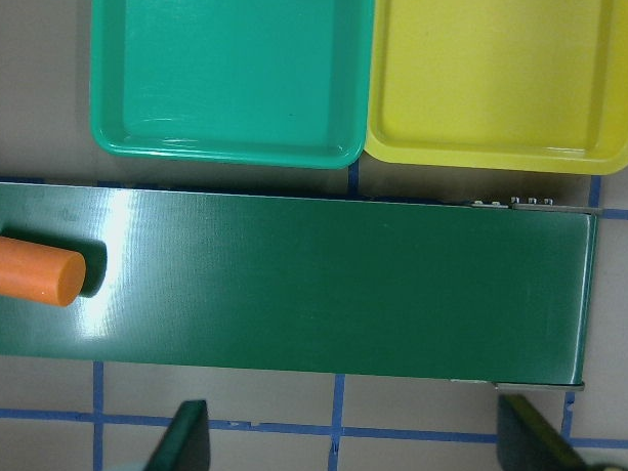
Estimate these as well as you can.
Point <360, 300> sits 0.409m from the camera.
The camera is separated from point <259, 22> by 0.445m.
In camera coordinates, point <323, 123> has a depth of 0.452m.
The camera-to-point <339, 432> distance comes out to 0.490m.
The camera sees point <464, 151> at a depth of 0.437m.
